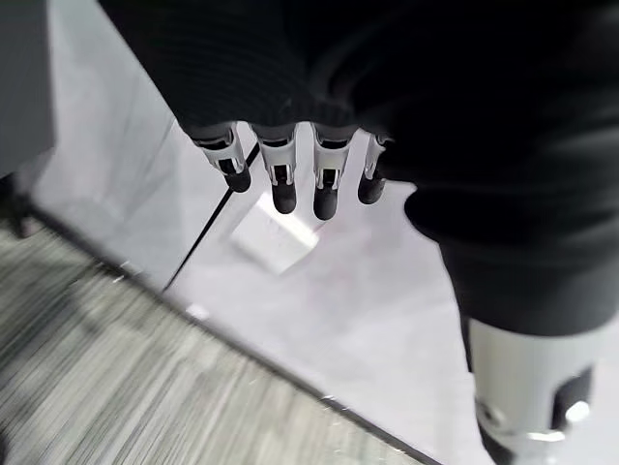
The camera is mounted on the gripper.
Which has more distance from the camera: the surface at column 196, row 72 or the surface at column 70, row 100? It would be the surface at column 70, row 100.
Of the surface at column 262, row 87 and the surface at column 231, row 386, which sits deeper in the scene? It's the surface at column 231, row 386.
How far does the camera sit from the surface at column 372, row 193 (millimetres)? It's roughly 157 mm from the lens.
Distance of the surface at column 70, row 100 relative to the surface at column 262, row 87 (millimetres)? The distance is about 389 mm.
